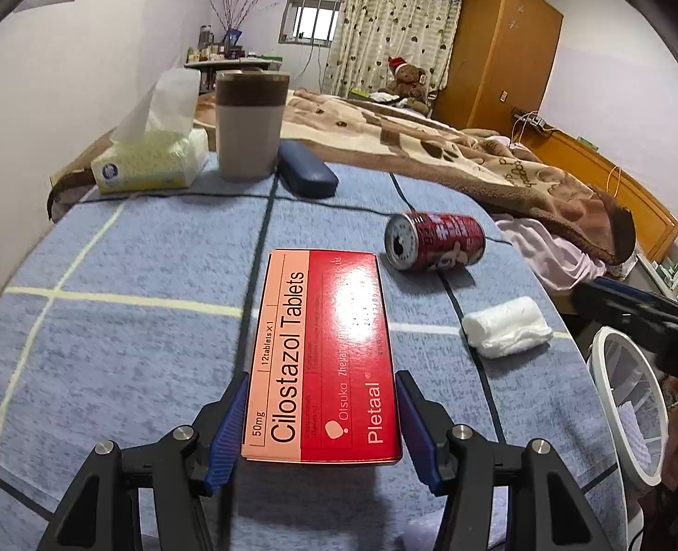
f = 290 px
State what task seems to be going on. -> The gripper seems to be picking up or placing a medicine box.
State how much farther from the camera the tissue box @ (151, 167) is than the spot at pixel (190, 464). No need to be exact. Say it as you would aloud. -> Twenty centimetres.
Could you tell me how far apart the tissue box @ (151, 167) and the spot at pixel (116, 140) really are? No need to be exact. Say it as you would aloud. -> Seven centimetres.
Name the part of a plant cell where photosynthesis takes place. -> Photosynthesis takes place in the chloroplasts.
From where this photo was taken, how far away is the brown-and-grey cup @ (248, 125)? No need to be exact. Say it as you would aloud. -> Twenty-eight centimetres.
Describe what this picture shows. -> A gripper is around a red and pink box of Cilostazol tablets above a blue cloth-covered surface holding a cup, tissues, a can and a white roll, with a bed and a teddy bear in the background.
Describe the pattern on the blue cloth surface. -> crossing dark and pale lines
